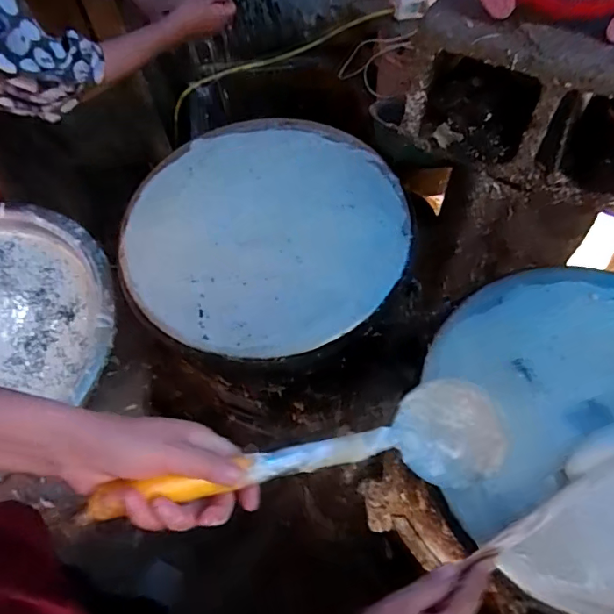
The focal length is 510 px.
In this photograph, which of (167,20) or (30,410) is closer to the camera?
(30,410)

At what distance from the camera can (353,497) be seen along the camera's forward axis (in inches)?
51.56

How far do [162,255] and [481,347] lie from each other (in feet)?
1.348

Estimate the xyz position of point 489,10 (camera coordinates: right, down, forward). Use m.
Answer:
(0.239, -0.387, 0.666)

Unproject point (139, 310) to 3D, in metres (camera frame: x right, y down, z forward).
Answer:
(-0.206, 0.004, 0.629)

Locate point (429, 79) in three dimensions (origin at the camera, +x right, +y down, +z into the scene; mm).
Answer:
(179, -334, 746)

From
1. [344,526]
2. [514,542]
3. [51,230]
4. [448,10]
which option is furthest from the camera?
[344,526]

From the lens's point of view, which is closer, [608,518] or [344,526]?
[608,518]

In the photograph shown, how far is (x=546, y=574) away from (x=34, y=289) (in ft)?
2.704

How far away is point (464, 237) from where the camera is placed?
88.6 centimetres

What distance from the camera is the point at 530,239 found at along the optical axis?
0.887 m

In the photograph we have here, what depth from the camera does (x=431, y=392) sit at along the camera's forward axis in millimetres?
472

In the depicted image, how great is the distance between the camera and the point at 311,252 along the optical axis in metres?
0.641

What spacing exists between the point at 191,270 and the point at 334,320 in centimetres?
19.1

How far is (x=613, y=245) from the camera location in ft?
4.023

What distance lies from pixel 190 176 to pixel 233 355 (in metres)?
0.283

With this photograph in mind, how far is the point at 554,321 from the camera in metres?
0.600

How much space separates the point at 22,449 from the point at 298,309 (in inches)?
13.09

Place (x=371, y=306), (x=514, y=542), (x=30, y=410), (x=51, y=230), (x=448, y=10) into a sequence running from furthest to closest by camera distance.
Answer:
(x=51, y=230)
(x=448, y=10)
(x=371, y=306)
(x=514, y=542)
(x=30, y=410)

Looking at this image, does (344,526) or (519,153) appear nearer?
(519,153)

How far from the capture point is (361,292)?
0.619 meters

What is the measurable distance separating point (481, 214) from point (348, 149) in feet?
0.842

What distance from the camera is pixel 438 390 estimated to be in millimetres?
471
